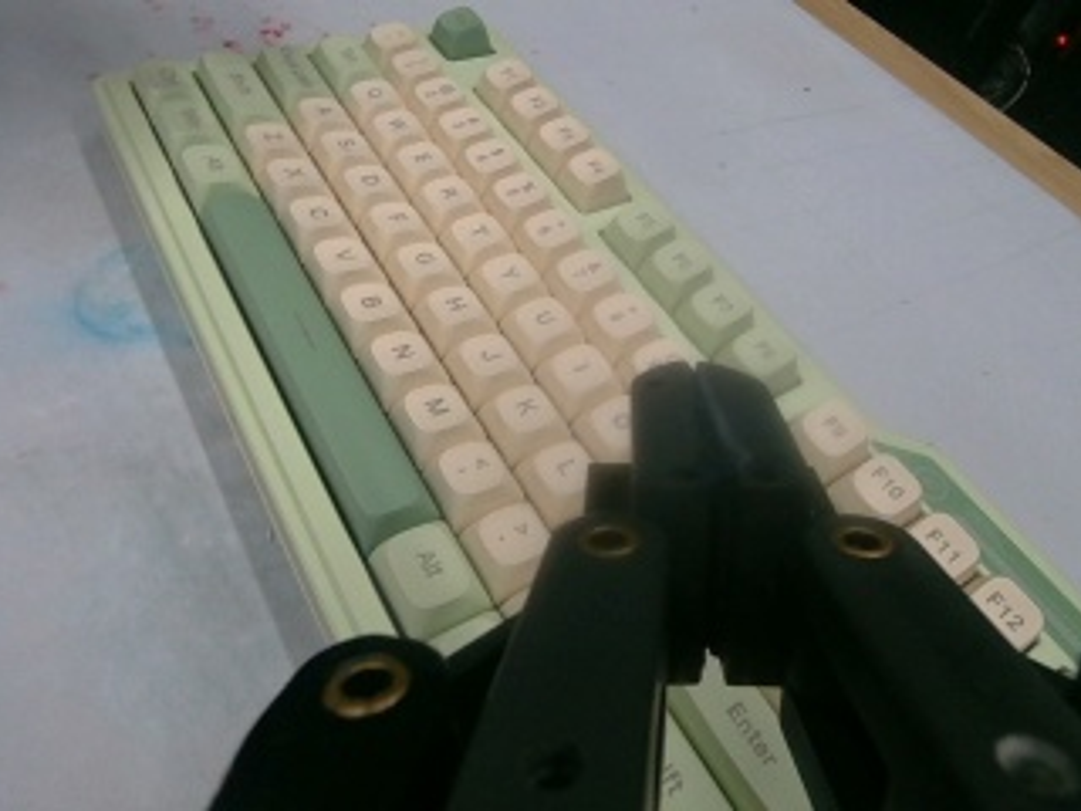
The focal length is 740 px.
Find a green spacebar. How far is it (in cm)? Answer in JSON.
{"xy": [353, 447], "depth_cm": 16.3}
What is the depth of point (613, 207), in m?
0.237
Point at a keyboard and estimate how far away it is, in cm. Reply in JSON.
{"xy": [437, 272], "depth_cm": 20.0}
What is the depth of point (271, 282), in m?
0.188
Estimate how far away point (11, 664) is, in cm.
14.7
